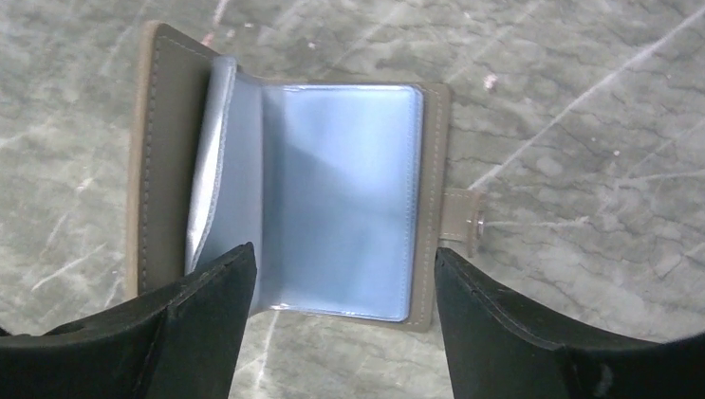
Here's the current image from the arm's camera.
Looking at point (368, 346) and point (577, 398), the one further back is point (368, 346).
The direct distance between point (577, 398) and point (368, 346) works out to 14.3 cm.
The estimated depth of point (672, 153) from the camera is 15.5 cm.
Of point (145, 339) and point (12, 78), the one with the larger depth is point (12, 78).
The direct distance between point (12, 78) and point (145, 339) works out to 19.7 cm.
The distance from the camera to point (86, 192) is 20.2 cm.
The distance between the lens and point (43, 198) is 20.7 cm.
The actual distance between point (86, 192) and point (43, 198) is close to 2.6 cm.
